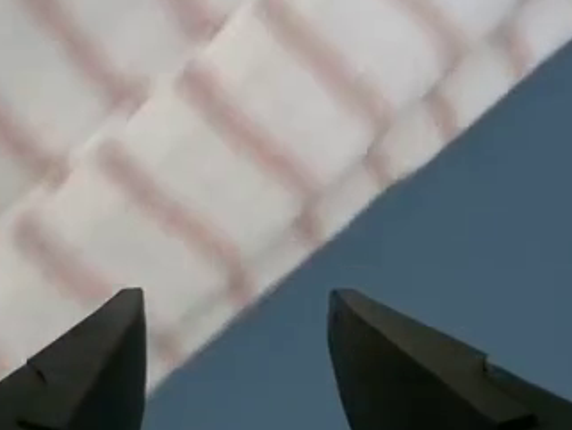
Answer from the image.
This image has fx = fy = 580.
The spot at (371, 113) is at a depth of 7.3 in.
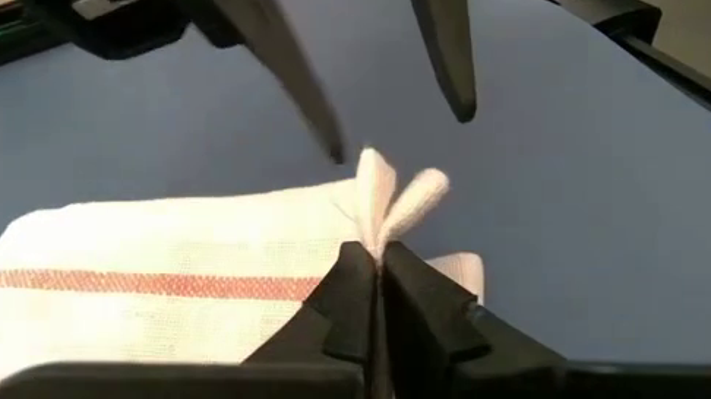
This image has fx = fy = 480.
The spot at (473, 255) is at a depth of 6.1 in.
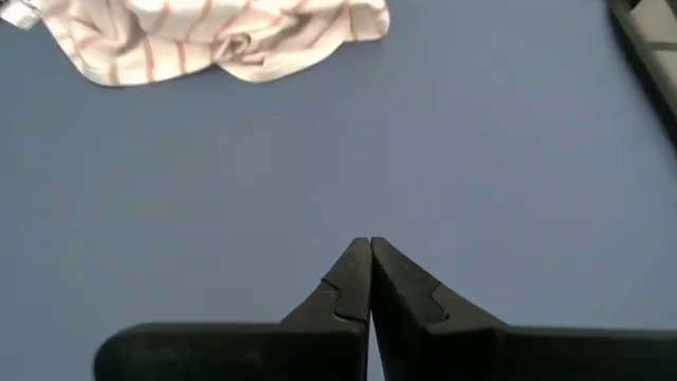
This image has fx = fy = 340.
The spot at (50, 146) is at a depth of 11.6 in.
